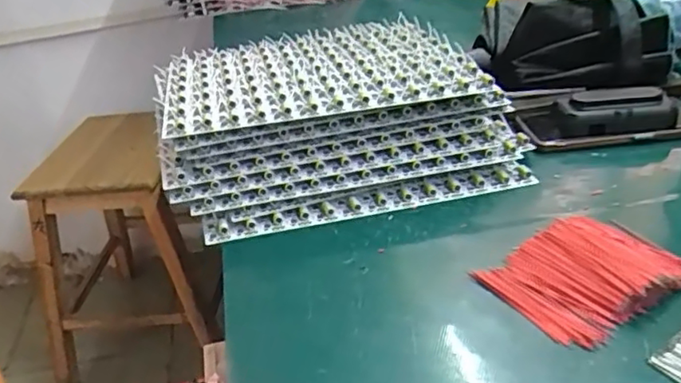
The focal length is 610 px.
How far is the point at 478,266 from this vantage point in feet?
1.441

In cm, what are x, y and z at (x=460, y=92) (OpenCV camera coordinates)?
(10.4, -8.6, 53.5)

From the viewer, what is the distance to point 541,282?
411mm

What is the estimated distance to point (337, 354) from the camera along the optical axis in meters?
0.368

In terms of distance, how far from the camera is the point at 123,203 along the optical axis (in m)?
1.109

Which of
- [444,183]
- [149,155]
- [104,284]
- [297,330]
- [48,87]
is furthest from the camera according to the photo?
[104,284]

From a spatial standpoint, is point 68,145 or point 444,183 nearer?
point 444,183

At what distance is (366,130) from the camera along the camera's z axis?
53.1cm

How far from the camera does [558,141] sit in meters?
0.581

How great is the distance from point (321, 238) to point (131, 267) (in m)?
1.284

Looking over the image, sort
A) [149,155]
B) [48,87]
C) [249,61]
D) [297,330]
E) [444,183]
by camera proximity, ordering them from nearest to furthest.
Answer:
[297,330] < [444,183] < [249,61] < [149,155] < [48,87]

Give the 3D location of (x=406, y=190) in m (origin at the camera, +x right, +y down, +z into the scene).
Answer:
(0.056, -0.001, 0.522)

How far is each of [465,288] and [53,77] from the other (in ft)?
4.485

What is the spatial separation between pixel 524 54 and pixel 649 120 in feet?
0.516

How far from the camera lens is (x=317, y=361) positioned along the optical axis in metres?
0.363

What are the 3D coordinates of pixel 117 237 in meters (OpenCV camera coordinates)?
(-0.579, 0.119, 1.544)

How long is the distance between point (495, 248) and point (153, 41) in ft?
3.507

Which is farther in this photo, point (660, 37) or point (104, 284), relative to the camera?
point (104, 284)

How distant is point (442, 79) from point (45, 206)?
2.782 feet

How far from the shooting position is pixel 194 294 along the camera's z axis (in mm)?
1190

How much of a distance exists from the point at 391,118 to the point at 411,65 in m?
0.084

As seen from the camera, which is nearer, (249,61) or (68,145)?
(249,61)

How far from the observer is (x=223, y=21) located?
118.7cm
